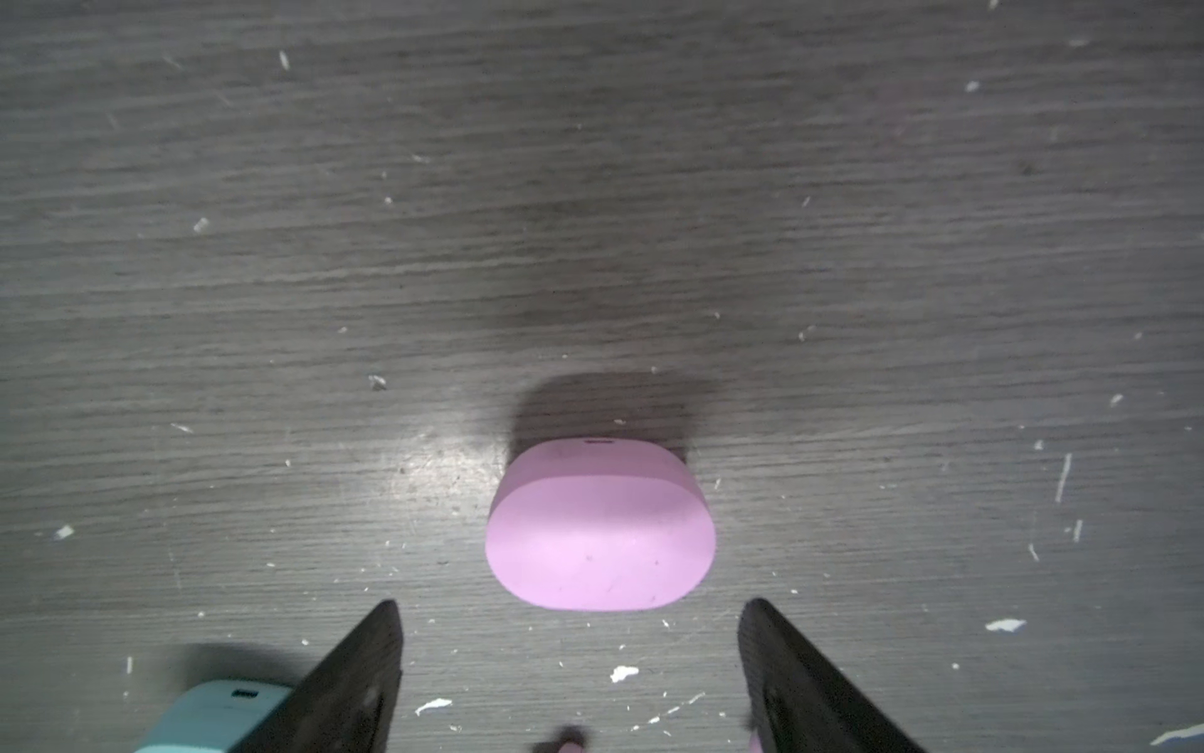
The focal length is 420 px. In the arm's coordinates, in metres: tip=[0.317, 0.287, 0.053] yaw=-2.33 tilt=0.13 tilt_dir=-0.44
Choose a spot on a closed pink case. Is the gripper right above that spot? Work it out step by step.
Closed pink case: pixel (600, 528)
Spot straight below the gripper: (585, 576)
Offset right in the picture: about 0.003 m
Offset up in the picture: about 0.013 m
Picture right, in the arm's axes = (cos(yaw), sin(yaw)) = (cos(-2.33), sin(-2.33)) = (-0.688, -0.725)
Picture up, in the arm's axes = (-sin(yaw), cos(yaw)) = (0.725, -0.688)
Move = offset right * picture right + offset up * picture up = 0.003 * (-0.688, -0.725) + 0.013 * (0.725, -0.688) = (0.007, -0.011) m
Target = tip + move = (0.317, 0.287) + (0.007, -0.011) = (0.324, 0.276) m
Distance to move = sqrt(0.007^2 + (-0.011)^2) = 0.013 m
Lined up (within 0.02 m)? 0.013 < 0.02, so yes
